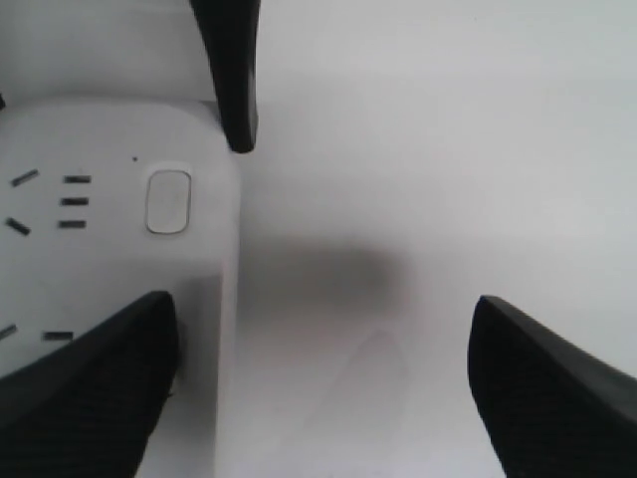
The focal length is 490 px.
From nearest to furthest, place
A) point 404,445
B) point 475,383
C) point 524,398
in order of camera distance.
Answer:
point 524,398, point 475,383, point 404,445

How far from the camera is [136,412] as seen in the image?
0.327 feet

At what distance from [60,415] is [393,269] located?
109 mm

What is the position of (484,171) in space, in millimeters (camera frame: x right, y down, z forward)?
(56, -16, 167)

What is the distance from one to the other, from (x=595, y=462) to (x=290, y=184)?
0.12 metres

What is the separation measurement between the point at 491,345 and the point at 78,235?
4.23 inches

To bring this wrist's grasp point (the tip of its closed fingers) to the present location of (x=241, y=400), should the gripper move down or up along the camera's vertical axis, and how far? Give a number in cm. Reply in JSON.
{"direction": "down", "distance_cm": 2.2}

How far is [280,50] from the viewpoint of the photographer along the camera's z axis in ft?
0.58

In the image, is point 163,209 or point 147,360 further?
point 163,209

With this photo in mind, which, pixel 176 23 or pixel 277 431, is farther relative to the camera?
pixel 176 23

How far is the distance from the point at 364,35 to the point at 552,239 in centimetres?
9.5

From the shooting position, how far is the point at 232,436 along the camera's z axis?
14.9 cm

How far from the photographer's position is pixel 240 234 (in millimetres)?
162

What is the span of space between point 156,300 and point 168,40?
4.18 inches

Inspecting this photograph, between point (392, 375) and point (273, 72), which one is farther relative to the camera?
point (273, 72)

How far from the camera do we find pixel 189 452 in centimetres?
12.1

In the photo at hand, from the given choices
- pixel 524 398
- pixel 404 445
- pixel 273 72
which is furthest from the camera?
pixel 273 72

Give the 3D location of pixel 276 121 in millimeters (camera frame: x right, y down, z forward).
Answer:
(-14, -33, 170)

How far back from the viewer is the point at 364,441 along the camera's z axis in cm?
15.0

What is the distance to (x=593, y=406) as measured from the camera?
72 millimetres

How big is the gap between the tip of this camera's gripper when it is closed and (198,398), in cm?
3.4

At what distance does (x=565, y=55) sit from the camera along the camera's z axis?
0.574 feet

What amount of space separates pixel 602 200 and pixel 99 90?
0.575ft

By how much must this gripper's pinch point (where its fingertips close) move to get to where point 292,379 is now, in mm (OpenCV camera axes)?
(-9, 16, 33)

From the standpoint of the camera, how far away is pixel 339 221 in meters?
0.16

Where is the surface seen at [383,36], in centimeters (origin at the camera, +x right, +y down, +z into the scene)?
(2.4, -6.5, 17.7)

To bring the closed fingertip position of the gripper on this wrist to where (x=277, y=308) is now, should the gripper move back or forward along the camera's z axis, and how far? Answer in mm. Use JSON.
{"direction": "forward", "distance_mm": 37}
